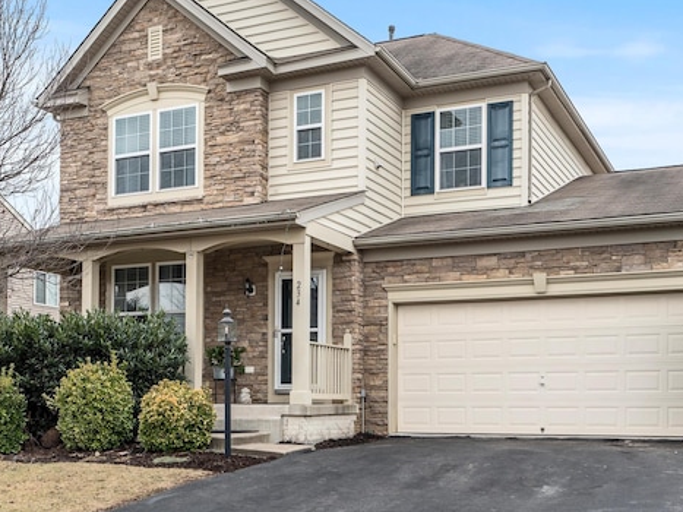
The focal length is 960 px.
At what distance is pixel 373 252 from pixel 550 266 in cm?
288

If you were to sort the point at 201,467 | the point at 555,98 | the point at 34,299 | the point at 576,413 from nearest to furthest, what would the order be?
1. the point at 201,467
2. the point at 576,413
3. the point at 555,98
4. the point at 34,299

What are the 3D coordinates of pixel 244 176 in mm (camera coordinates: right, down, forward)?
(-1617, -1335, 16092)

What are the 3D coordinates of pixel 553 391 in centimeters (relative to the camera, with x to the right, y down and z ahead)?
(315, 201, 1448)

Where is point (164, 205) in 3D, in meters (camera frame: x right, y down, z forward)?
(-3.08, -0.88, 16.72)

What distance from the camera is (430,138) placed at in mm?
17059

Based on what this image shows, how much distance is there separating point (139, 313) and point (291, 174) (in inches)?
142

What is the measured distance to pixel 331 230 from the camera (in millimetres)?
14800

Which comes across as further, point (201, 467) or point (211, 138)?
point (211, 138)

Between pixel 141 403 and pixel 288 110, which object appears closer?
pixel 141 403

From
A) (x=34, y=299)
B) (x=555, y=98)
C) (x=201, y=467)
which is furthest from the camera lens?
(x=34, y=299)

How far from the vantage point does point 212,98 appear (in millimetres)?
16557

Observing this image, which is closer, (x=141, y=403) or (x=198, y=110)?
(x=141, y=403)

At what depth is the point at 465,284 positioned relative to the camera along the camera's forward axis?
49.3 feet

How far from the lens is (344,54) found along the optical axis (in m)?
15.6

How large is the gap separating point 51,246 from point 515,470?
6533 mm

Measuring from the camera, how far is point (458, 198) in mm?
16739

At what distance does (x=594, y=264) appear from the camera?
1425cm

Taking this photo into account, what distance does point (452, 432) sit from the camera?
15.0 metres

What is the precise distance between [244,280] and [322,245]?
198cm

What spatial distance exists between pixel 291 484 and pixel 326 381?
4202 millimetres

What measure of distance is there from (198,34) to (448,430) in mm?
7966

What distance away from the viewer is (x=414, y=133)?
17.2 meters
